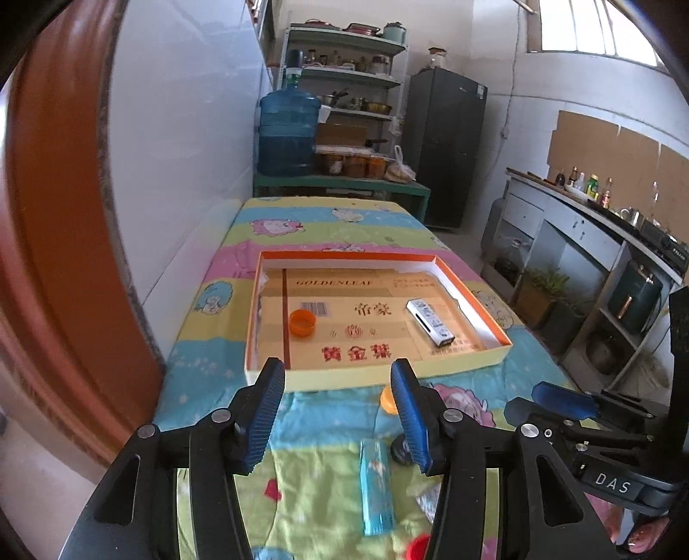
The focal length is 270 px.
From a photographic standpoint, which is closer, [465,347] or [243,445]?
[243,445]

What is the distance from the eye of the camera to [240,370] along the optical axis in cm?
24.6

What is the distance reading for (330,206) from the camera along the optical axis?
2.424 ft

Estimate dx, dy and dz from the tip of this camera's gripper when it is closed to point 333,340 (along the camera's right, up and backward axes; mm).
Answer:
(-7, -16, -167)

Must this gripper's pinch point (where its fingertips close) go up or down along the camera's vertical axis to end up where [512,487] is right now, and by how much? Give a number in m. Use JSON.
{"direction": "down", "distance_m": 0.020}

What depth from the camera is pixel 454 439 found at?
66 mm

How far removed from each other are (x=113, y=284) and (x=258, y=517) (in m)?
0.20

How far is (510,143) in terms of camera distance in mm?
1649

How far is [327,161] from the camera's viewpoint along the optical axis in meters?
1.09

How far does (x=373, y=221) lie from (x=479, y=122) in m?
2.02

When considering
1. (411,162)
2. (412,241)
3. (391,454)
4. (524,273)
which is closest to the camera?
(391,454)

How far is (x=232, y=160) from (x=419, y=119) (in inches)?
74.38

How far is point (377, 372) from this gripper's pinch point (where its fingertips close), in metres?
0.12

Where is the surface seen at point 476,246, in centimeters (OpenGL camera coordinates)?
(120.7, 43.0, -210.9)

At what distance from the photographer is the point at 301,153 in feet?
3.38

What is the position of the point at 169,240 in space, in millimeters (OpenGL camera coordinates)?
(-192, 62, -251)

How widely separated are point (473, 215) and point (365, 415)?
2.55m

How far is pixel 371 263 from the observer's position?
0.43 m

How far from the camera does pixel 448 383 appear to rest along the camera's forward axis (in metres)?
0.26

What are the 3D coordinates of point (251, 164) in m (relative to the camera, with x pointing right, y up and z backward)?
(-0.341, 0.508, -0.903)

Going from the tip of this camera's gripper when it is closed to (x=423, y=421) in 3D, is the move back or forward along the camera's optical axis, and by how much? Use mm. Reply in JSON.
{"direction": "back", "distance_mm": 55}

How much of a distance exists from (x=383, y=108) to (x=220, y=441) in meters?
2.35

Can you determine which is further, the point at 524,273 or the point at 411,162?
the point at 411,162

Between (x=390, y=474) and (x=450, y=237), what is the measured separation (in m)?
2.35

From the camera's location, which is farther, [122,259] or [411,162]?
[411,162]

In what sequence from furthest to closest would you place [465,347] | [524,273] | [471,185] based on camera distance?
[471,185] > [524,273] > [465,347]

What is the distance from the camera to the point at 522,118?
4.679 ft
